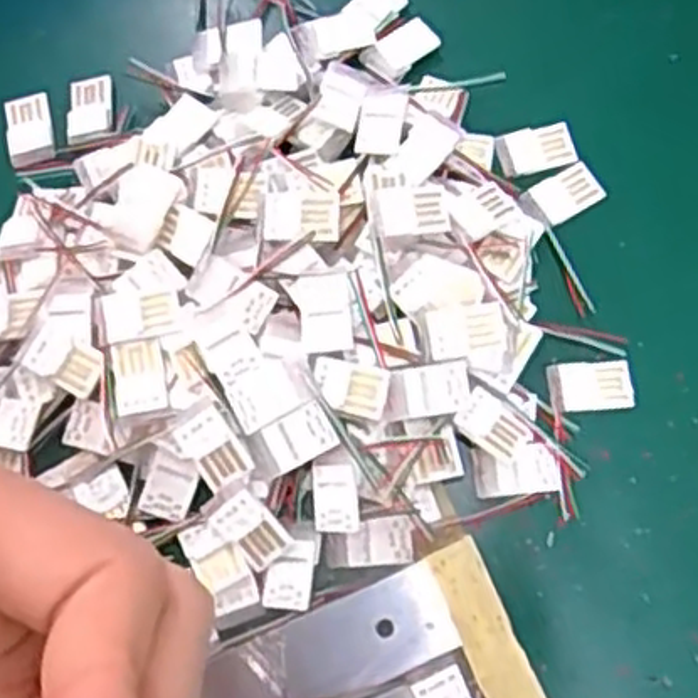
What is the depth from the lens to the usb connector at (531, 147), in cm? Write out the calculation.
Edges: (497, 158), (574, 142)
Physical size parallel to the image plane ≈ 2.0 cm
Apparent size = √((574 - 497)² + (158 - 142)²) = 79 px
Focal length ≈ 1000 px
Depth = focal length · physical size / apparent size = 1000 · 2.0 / 79 = 25.3 cm
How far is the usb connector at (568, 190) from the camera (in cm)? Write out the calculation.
Edges: (526, 211), (593, 173)
Physical size parallel to the image plane ≈ 2.0 cm
Apparent size = √((593 - 526)² + (211 - 173)²) = 77 px
Depth = focal length · physical size / apparent size = 1000 · 2.0 / 77 = 26.0 cm
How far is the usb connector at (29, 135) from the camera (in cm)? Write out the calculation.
Edges: (29, 94), (29, 167)
Physical size parallel to the image plane ≈ 1.9 cm
Apparent size = 167 - 94 = 73 px
Depth = focal length · physical size / apparent size = 1000 · 1.9 / 73 = 26.0 cm
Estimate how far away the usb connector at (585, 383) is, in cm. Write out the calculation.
Edges: (548, 390), (632, 383)
Physical size parallel to the image plane ≈ 2.0 cm
Apparent size = √((632 - 548)² + (390 - 383)²) = 84 px
Depth = focal length · physical size / apparent size = 1000 · 2.0 / 84 = 23.8 cm
